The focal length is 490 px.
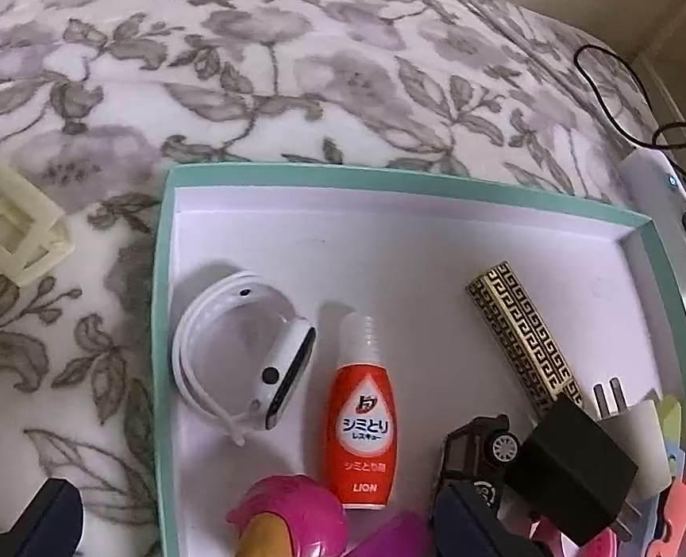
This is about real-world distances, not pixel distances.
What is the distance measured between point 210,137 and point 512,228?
0.169 m

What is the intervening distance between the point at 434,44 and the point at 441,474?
0.983 ft

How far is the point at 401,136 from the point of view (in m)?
0.271

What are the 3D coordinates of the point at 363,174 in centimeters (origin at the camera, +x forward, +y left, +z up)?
(21.5, -1.0, 4.6)

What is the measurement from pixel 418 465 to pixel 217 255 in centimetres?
12.3

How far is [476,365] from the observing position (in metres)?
0.219

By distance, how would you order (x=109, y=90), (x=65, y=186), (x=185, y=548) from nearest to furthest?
1. (x=185, y=548)
2. (x=65, y=186)
3. (x=109, y=90)

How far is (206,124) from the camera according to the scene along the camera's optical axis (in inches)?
9.36

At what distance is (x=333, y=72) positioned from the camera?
11.14 inches

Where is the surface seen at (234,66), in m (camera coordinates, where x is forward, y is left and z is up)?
(0.264, 0.058, 0.127)

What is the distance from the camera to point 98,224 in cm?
19.8

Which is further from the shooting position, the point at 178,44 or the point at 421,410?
the point at 178,44

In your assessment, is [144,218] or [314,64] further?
[314,64]

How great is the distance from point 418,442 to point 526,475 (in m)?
0.048

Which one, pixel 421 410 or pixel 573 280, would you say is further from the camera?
pixel 573 280

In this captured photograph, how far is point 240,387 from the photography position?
7.19 inches

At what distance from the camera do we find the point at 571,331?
0.248 m

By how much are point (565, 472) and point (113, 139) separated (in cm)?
25.2

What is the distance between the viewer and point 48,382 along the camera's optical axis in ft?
0.534

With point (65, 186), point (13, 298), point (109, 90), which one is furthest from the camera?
point (109, 90)

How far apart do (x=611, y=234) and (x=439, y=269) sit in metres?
0.148

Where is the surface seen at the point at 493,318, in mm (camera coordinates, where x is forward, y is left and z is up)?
(225, -72, -17)

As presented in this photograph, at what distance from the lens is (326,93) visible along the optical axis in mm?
272
